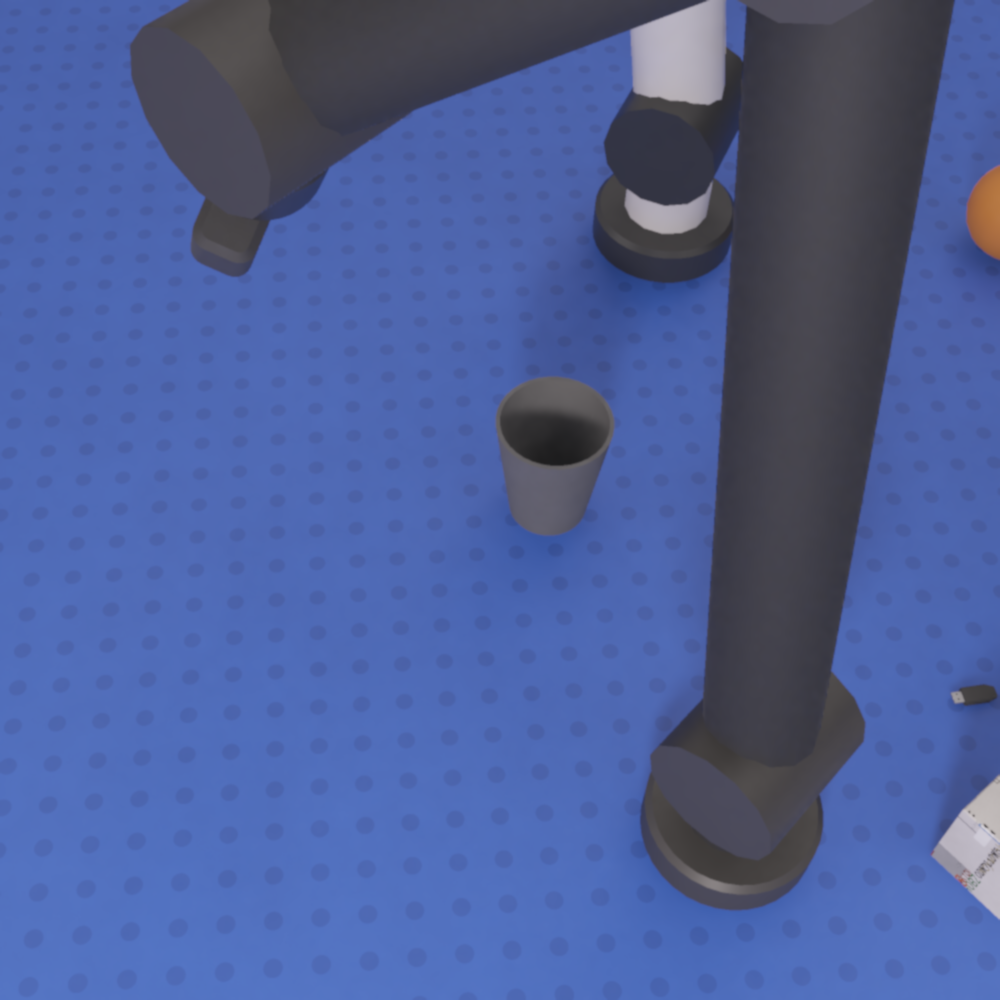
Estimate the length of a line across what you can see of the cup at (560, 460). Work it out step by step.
Actual span ≈ 10.9 cm
Endpoints: (547, 377), (572, 528)
Span in pixels = √((572 − 547)² + (528 − 377)²) = 153 px
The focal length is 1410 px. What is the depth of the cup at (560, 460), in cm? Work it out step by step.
Distance = focal length × actual span / span in pixels = 1410 × 10.9 / 153 = 100.5 cm
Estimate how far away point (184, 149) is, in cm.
57.0
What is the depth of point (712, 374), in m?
1.087
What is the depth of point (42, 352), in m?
1.083
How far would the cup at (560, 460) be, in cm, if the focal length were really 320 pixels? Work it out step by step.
Distance = focal length × actual span / span in pixels = 320 × 10.9 / 153 = 22.8 cm
